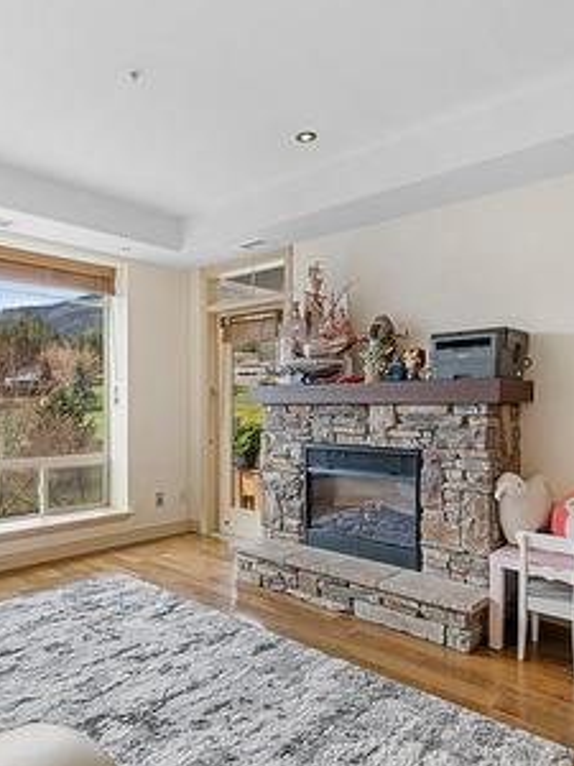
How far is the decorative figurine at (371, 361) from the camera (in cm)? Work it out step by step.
Endpoints: (373, 338), (371, 384)
True span ≈ 28.6 cm
Span in pixels = √((373 − 371)² + (384 − 338)²) = 46 px
Focal length ≈ 570 px
Depth = focal length × true span / span in pixels = 570 × 28.6 / 46 = 354.4 cm
